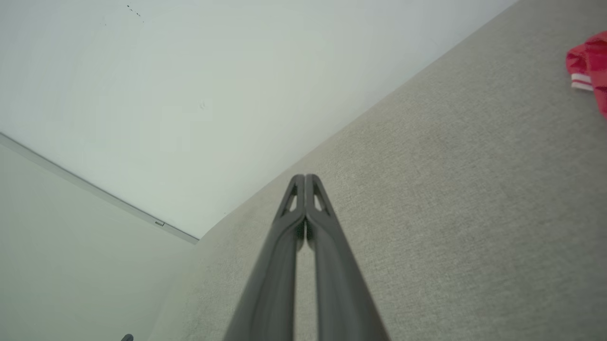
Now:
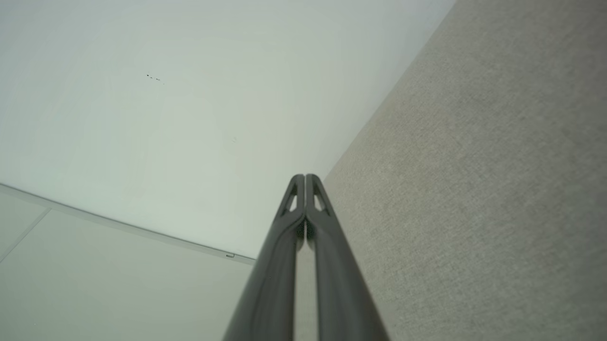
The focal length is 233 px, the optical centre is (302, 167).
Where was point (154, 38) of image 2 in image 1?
out of view
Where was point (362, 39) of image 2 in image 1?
[356, 53]
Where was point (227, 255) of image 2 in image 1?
[155, 221]
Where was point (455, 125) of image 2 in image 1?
[420, 156]
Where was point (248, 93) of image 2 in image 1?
[232, 63]
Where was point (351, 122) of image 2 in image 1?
[322, 126]
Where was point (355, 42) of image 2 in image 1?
[349, 54]
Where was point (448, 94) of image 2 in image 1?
[420, 129]
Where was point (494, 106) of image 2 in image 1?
[454, 150]
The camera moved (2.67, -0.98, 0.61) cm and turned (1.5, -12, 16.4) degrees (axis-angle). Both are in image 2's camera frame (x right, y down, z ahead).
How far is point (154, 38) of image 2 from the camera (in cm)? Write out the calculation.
Same point in image 1: out of view, so can't triangulate
Depth ≈ 56.7 cm
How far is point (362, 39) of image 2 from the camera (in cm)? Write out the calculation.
Same point in image 1: (356, 53)
Lens distortion: small
Without the rotation = (356, 53) rotated by (-1.5, 12, -16.4) degrees = (373, 36)
Shift in x = 373 − 362 = 11 px
Pixels from centre = 373 − 302 = 71 px
Depth = (focal length × move right − pixels from centre × move ahead) ÷ shift = (233 × 2.67 − 71 × 0.61) ÷ 11 = (622.11 − 43.31) ÷ 11 = 578.8 ÷ 11 = 52.6 cm
